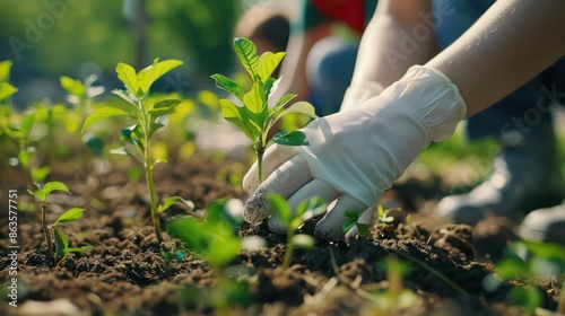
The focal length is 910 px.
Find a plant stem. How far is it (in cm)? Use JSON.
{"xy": [151, 190], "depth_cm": 79.6}
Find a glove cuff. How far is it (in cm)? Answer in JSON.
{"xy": [432, 99], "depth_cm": 77.2}
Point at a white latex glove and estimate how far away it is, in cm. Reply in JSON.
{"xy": [358, 151], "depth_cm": 75.7}
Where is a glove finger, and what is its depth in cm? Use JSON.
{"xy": [302, 196], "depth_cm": 73.0}
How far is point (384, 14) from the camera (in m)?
1.067
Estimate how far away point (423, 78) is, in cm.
77.9
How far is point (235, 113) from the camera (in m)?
0.707
